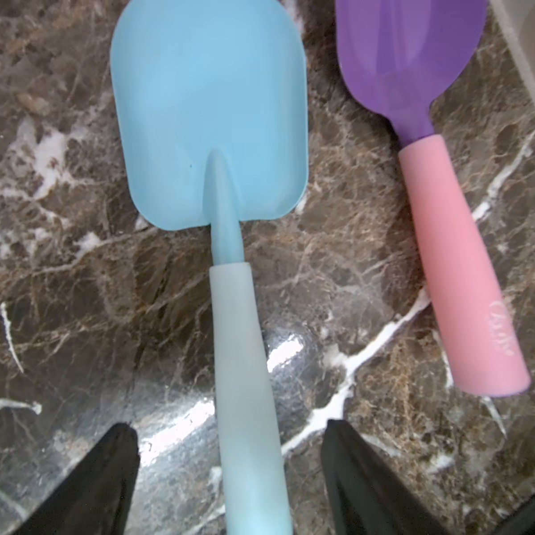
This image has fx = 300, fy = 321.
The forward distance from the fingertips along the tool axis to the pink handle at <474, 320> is 36 mm.
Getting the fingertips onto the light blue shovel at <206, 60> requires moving 10 mm left, 102 mm up and 66 mm forward.
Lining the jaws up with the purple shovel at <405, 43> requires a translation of 76 mm right and 111 mm up.
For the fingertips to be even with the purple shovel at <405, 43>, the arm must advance 96 mm.
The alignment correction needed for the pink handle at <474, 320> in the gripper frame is 96 mm right and 16 mm up.
